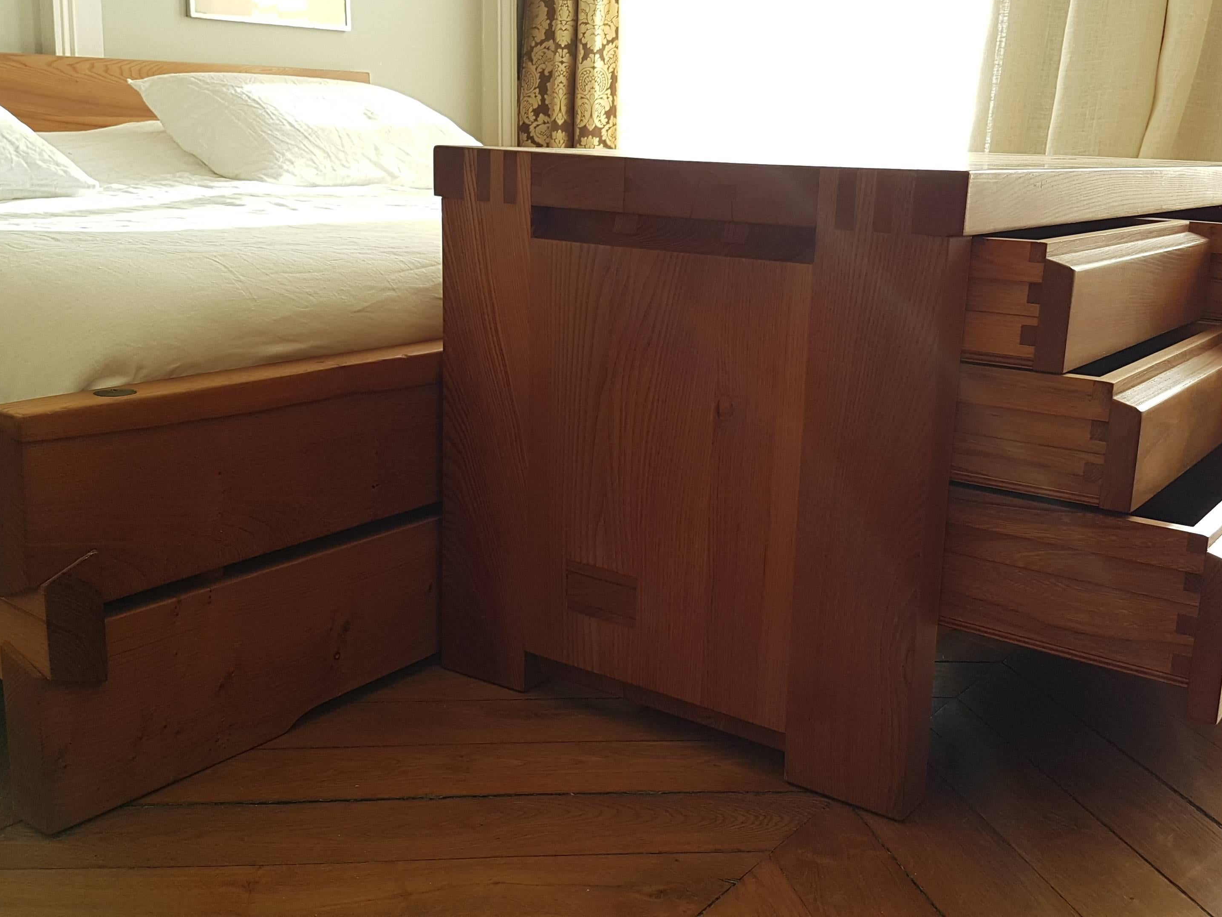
Checking: how far is the light wood drawer box at (1148, 569) from the bed side rail at (208, 466) (m)? 0.97
Looking at this photo, what's the depth of the light wood drawer box at (1148, 569) (m)? 1.59
Between the wooden sideboard at (909, 430) and the white pillow at (302, 128), how far is it (m)? 2.11
